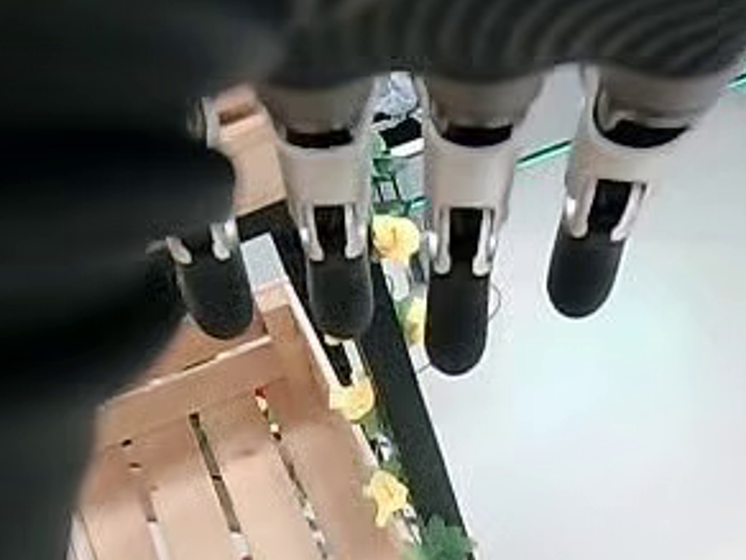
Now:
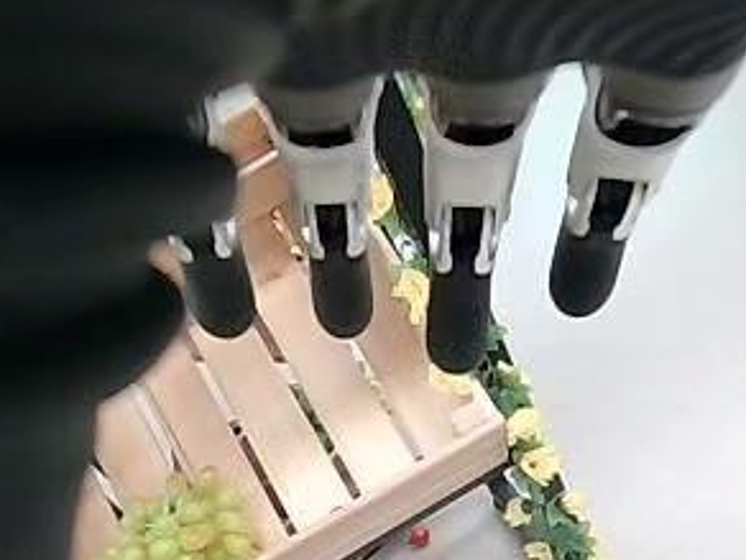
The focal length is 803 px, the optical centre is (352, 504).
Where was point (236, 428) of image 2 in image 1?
out of view
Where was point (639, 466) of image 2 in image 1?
out of view
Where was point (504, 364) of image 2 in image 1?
out of view
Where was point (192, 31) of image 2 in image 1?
on the gripper
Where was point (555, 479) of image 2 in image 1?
out of view
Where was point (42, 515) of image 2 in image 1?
on the gripper
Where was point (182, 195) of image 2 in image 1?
on the gripper
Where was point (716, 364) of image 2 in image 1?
out of view
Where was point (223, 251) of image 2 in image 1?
on the gripper
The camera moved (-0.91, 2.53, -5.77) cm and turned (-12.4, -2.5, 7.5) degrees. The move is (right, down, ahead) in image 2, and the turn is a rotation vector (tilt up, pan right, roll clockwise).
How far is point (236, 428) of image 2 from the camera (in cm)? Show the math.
Match in image 1: out of view, so can't triangulate
Depth ~ 86.4 cm
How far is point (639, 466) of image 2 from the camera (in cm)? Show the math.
Match in image 1: out of view, so can't triangulate
Depth ~ 111.4 cm
